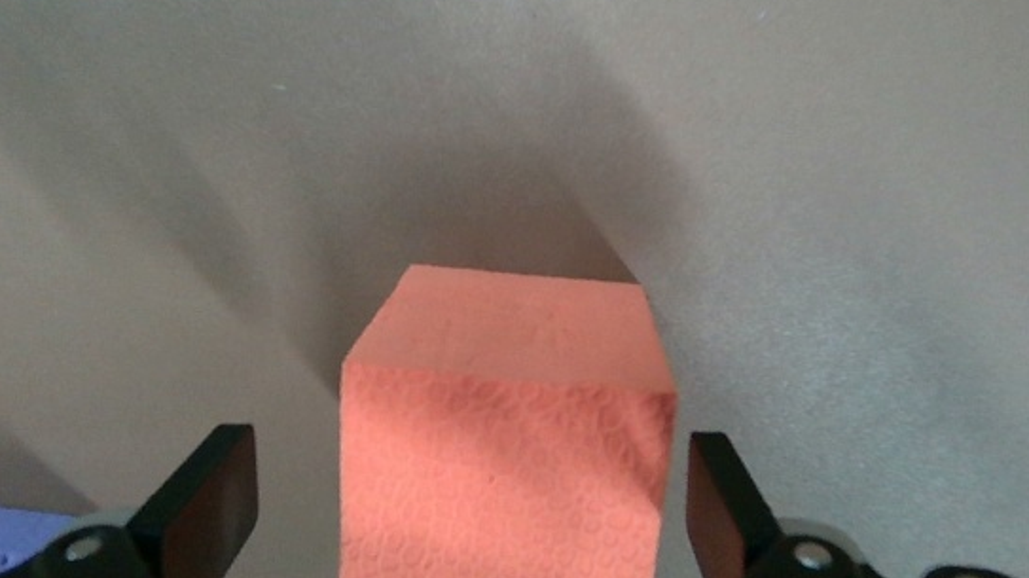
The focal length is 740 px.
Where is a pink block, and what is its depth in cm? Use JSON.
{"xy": [510, 400], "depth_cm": 12.8}
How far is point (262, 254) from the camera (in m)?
0.194
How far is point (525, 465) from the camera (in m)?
0.130
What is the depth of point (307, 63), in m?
0.183
